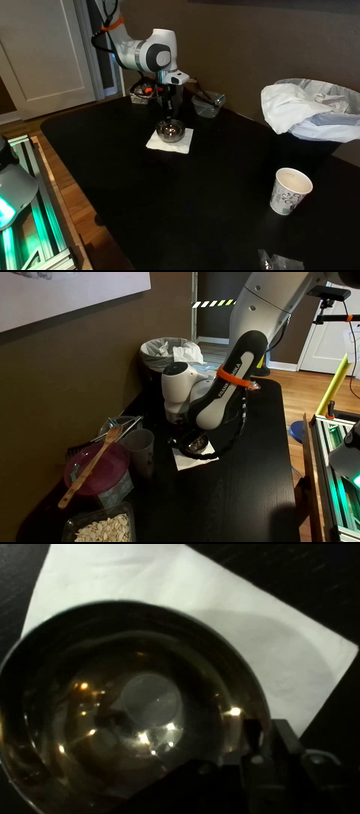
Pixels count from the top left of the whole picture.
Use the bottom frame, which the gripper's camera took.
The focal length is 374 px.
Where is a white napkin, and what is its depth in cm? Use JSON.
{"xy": [288, 656], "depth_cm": 20.3}
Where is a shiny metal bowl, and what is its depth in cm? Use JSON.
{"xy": [105, 727], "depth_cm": 19.2}
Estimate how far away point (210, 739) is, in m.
0.19
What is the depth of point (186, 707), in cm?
19.3
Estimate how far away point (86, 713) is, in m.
0.18
